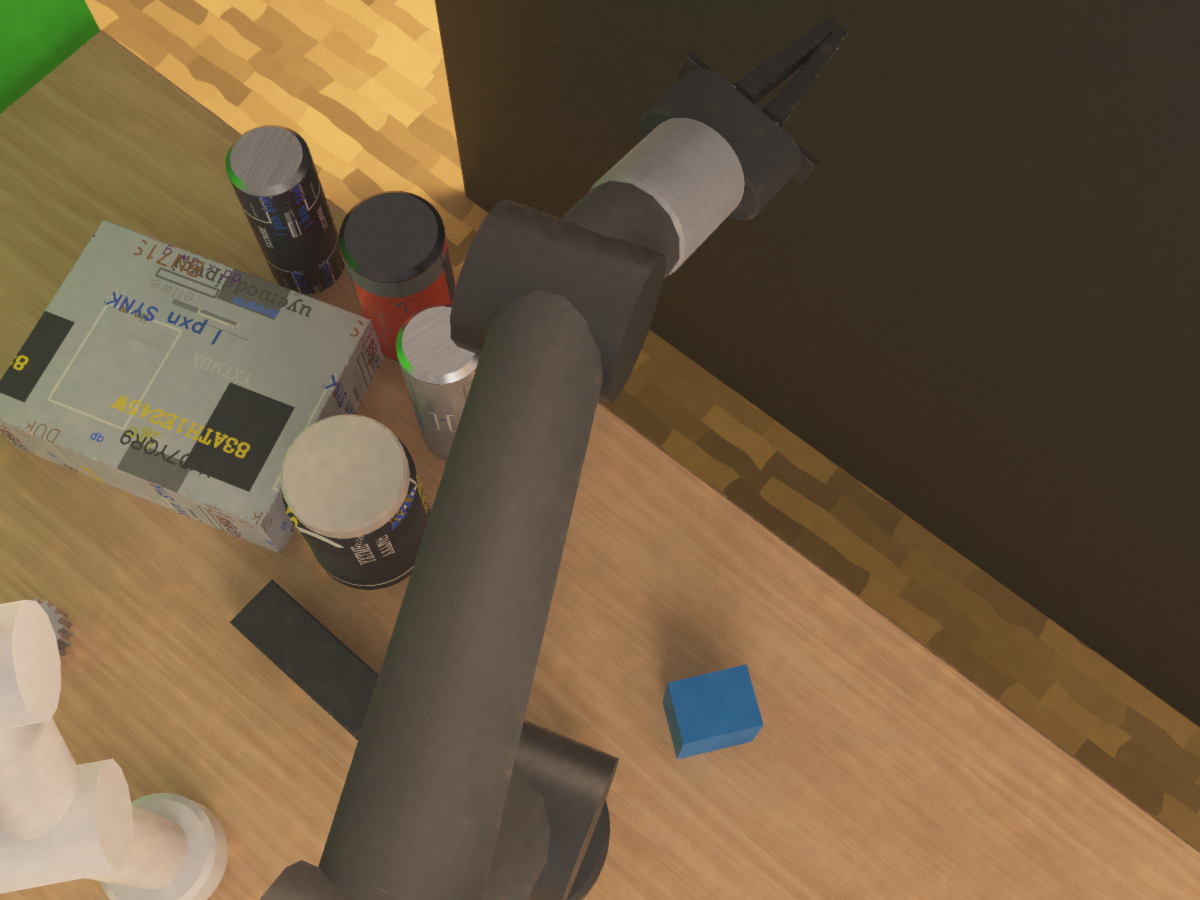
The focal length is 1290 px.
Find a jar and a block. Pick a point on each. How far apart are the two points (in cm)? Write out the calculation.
Jar: pixel (355, 500), depth ≈ 73.9 cm
Block: pixel (712, 711), depth ≈ 75.3 cm
Gap across the image ≈ 24.0 cm
Depth gap = 75.3 − 73.9 = 1.4 cm
Distance = √(gap across the image² + depth gap²) = √(24.0² + 1.4²) = 24.0 cm
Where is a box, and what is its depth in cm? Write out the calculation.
Location: (183, 380)
Edges: (140, 497), (232, 268)
Apparent size = √((232 − 140)² + (497 − 268)²) = 247 px
True size ≈ 16.2 cm
Depth = focal length × true size / apparent size = 1290 × 16.2 / 247 = 84.6 cm
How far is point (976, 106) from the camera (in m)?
0.95
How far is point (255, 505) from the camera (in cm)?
79.8
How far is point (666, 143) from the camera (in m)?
0.71
